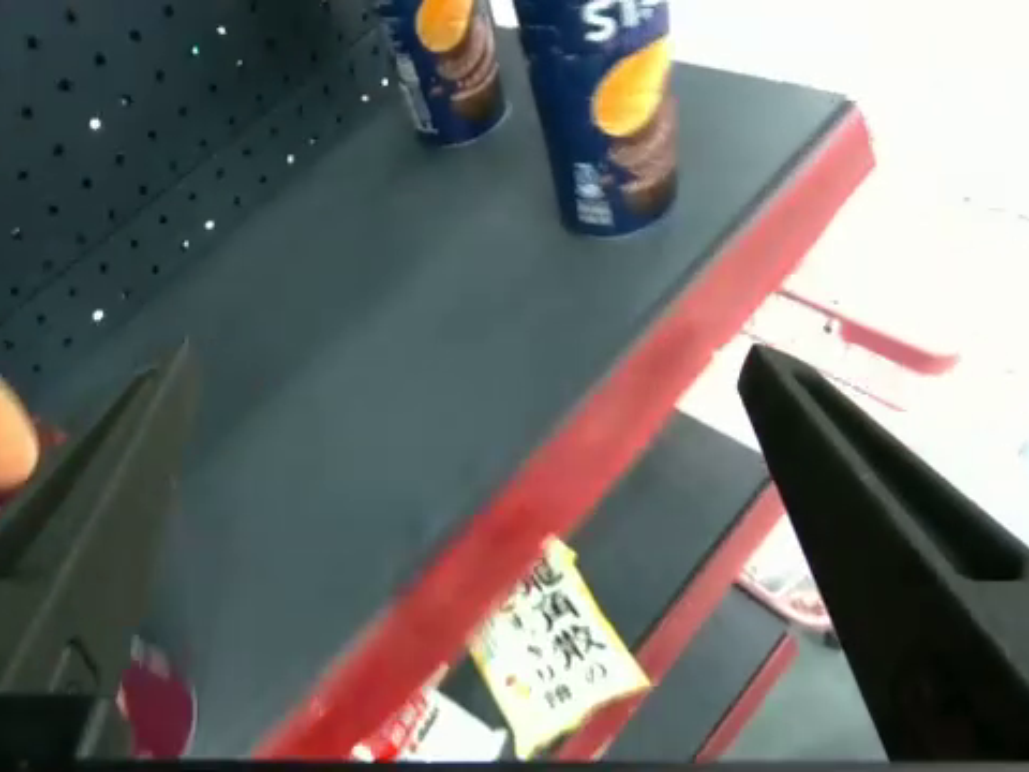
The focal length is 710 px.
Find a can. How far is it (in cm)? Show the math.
Pixel: (438, 31)
Edges: (396, 79), (495, 50)
Size in the image = sqrt((495 - 396)**2 + (79 - 50)**2) = 103 px
Actual size ~ 6.7 cm
Distance = focal length * actual size / size in the image = 710 * 6.7 / 103 = 46.2 cm
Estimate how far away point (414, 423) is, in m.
0.379
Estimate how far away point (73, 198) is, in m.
0.434
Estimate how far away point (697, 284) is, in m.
0.375
